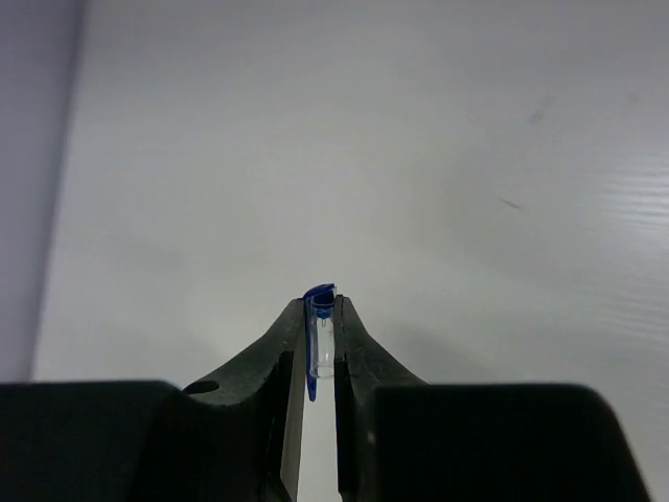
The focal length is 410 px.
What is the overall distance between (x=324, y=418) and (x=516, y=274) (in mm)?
168

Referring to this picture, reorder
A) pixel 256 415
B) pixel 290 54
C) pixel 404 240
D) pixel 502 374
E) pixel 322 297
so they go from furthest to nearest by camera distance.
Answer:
pixel 290 54 → pixel 404 240 → pixel 502 374 → pixel 322 297 → pixel 256 415

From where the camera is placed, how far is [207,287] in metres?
0.379

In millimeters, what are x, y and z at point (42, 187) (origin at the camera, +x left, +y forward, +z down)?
(441, 613, -99)

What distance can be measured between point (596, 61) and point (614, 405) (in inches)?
6.78

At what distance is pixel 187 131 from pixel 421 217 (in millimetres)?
269

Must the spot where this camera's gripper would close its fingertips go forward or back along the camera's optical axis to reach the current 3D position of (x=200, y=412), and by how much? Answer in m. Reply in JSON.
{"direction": "back", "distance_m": 0.109}

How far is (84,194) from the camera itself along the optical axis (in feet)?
1.740

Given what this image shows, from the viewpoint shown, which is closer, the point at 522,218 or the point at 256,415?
the point at 256,415

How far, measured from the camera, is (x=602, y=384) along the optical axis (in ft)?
0.660

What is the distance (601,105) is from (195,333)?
13.89 inches

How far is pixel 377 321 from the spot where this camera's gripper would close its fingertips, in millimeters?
133

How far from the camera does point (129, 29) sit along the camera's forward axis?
486 millimetres

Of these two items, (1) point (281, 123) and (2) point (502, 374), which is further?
(1) point (281, 123)

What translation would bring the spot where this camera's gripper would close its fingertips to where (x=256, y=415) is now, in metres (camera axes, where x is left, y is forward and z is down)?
(0.004, -0.100, 0.000)

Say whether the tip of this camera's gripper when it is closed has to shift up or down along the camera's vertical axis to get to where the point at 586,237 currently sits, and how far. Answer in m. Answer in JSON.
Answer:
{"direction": "up", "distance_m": 0.027}

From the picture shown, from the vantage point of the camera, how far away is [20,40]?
0.560 meters

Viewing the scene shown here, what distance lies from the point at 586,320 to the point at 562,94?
0.389 feet

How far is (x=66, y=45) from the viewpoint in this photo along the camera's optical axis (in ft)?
1.933

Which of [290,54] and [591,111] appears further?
[290,54]

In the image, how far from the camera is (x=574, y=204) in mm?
212

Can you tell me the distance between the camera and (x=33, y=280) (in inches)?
24.79

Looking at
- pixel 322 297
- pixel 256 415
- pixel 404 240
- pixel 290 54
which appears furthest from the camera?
pixel 290 54

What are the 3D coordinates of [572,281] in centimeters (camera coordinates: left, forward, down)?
(-12.1, 21.1, 1.4)

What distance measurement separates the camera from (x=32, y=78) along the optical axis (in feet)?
1.897

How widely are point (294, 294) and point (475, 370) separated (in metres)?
0.143

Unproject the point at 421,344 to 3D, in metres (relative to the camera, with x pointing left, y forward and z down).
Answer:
(-0.053, 0.257, 0.056)
